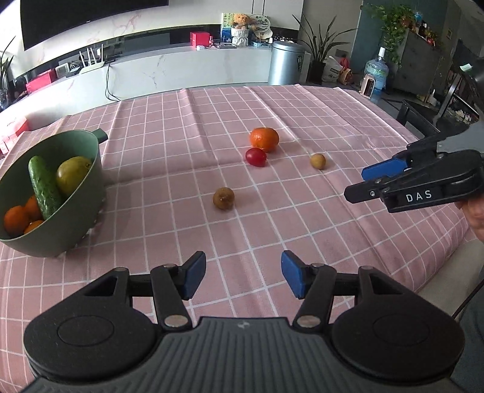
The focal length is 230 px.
Prompt: How wide do my fingers need to spread to hold the brownish fruit near (223, 198)? Measure in cm. Round it. Reply in plain English.
Response: roughly 3 cm

Prompt: Compare the depth of the smaller tan fruit near (318, 160) and the brownish fruit near (223, 198); which is closer to the camera? Reply in plain English.
Response: The brownish fruit is nearer.

Prompt: Depth of the pink cloth from the viewer? Measure in cm. Round it. Reply in plain English.
Response: 27 cm from the camera.

